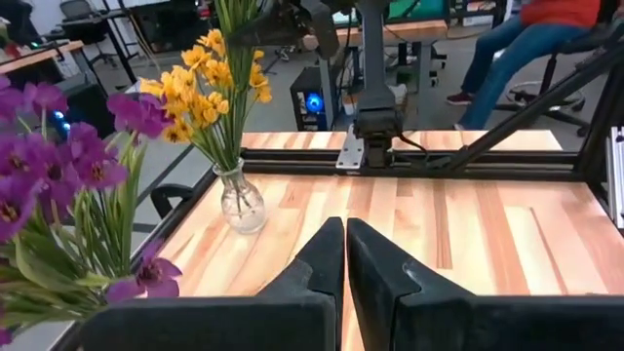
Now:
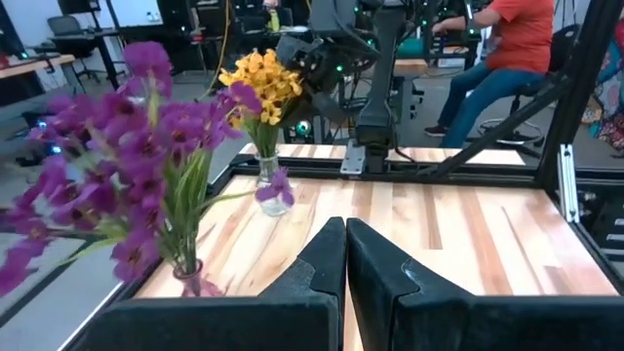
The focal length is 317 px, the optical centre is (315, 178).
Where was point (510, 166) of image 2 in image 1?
[544, 152]
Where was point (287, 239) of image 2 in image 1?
[269, 254]
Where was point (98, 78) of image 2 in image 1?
[115, 62]
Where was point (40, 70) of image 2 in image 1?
[54, 58]
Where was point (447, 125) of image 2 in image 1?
[472, 91]
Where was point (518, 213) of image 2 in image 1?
[550, 215]
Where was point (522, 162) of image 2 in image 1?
[558, 146]
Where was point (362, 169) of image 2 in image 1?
[361, 162]
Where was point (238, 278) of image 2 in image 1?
hidden
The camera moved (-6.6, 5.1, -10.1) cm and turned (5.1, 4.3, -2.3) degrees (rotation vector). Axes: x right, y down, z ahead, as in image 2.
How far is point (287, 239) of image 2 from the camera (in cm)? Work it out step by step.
Match in image 1: (269, 254)
Lens distortion: small
Without the rotation = (269, 254) rotated by (-5.1, -4.3, 2.3) degrees = (239, 283)
Parallax in x = 239 - 287 = -48 px
Pixels from centre = 239 - 315 = -76 px
Depth = (focal length * move right - pixels from centre * move ahead) / parallax = (317 * (-6.6) - (-76) * (-10.1)) / (-48) = (-2092.2 - 767.6) / (-48) = -2859.8 / (-48) = 59.6 cm
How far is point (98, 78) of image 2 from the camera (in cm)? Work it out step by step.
Match in image 1: (115, 62)
Lens distortion: small
Without the rotation = (115, 62) rotated by (-5.1, -4.3, 2.3) degrees = (91, 80)
Parallax in x = 91 - 98 = -7 px, too small to triangulate
Depth by eye ≈ 438.9 cm
